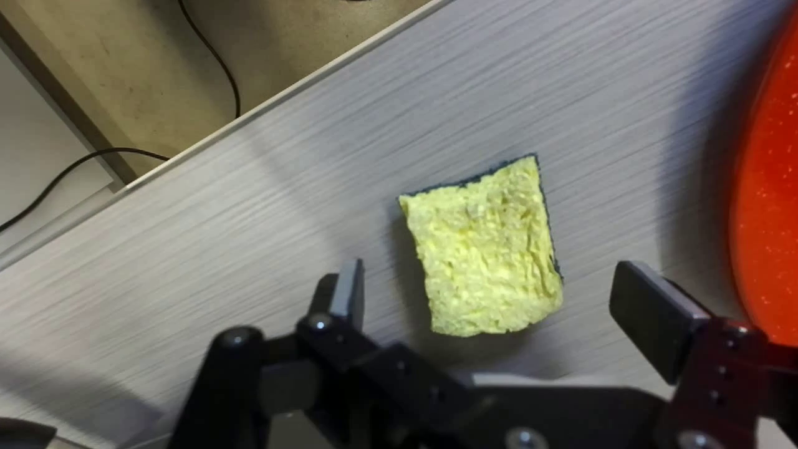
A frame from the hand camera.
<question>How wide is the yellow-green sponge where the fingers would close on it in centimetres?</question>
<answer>around 4.8cm</answer>
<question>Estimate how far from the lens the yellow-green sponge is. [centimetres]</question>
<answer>around 17.4cm</answer>
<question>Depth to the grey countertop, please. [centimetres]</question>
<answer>around 18.3cm</answer>
